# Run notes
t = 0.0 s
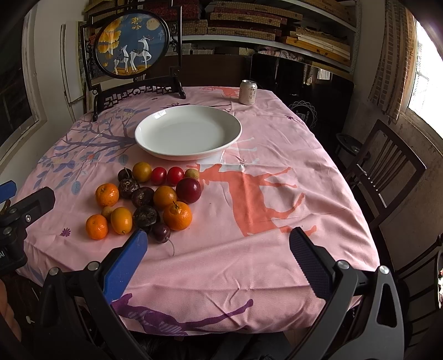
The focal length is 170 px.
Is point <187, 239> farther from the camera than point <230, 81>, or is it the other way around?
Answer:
point <230, 81>
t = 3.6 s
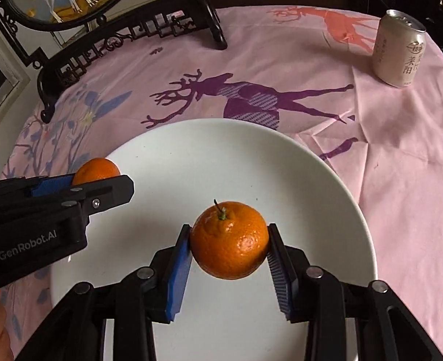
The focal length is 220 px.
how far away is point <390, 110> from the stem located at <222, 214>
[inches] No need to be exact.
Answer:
8
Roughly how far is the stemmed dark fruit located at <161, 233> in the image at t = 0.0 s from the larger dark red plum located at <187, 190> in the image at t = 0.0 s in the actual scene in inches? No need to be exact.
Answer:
3
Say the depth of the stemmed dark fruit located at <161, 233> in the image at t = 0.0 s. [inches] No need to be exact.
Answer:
8
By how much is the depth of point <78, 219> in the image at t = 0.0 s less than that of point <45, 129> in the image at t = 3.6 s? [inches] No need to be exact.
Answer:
5
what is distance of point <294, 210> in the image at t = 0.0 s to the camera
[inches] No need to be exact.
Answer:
10
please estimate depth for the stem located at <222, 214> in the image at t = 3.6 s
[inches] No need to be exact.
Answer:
4
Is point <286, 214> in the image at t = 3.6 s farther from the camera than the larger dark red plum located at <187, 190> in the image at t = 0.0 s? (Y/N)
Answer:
N
